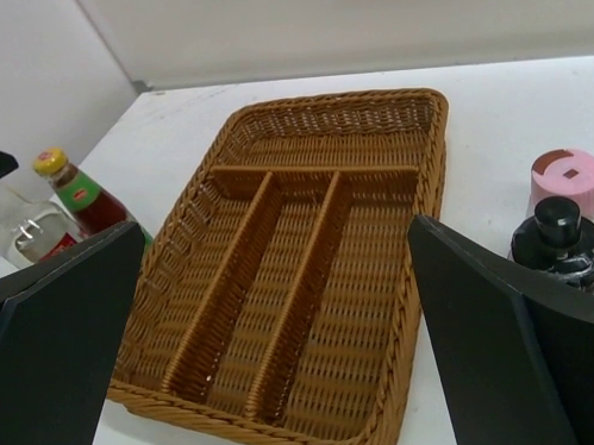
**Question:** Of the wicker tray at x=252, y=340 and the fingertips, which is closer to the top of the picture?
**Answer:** The fingertips

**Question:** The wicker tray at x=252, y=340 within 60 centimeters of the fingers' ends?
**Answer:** Yes

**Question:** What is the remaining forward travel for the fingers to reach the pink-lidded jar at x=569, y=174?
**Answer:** 128 millimeters

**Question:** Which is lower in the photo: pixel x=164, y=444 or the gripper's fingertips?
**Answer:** Pixel x=164, y=444

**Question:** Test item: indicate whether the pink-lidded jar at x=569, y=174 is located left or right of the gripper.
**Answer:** Right

